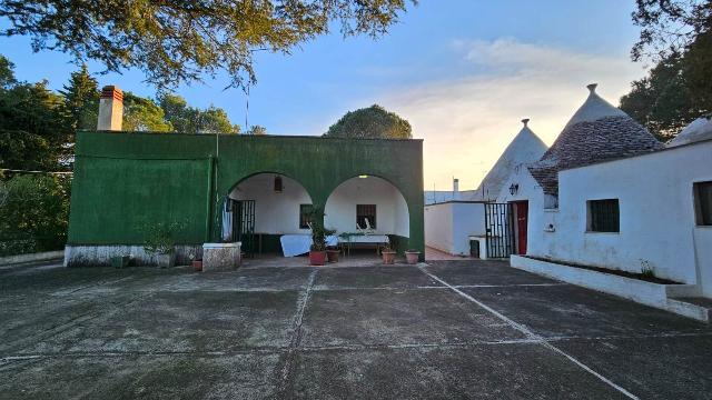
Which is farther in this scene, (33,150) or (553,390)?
(33,150)

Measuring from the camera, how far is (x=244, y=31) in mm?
6348

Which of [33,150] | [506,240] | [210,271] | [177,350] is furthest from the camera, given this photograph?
[33,150]

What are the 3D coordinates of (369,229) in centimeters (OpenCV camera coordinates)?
(60, 128, 1441)

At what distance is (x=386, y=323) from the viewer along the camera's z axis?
5.05 m

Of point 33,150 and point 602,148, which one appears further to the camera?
point 33,150

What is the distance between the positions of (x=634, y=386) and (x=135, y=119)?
31842 millimetres

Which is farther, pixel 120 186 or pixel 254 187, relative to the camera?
pixel 254 187

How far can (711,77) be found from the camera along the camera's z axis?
4.98 m

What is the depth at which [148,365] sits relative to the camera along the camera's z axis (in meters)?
3.62

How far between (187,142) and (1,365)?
8621 mm

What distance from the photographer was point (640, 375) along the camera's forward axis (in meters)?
3.41

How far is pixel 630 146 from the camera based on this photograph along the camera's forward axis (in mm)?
10352

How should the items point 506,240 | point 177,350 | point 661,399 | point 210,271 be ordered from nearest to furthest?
point 661,399, point 177,350, point 210,271, point 506,240

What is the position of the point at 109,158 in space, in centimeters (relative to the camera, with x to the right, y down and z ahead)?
(-805, -136, 1086)

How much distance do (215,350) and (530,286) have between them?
6.99 m

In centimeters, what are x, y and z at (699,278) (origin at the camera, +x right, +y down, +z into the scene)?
(606, 138, 587)

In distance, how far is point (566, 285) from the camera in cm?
805

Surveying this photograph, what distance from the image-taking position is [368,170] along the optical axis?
460 inches

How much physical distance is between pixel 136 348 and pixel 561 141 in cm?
1363

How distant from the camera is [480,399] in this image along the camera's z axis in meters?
2.94

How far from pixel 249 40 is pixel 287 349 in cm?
586

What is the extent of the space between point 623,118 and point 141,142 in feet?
54.0
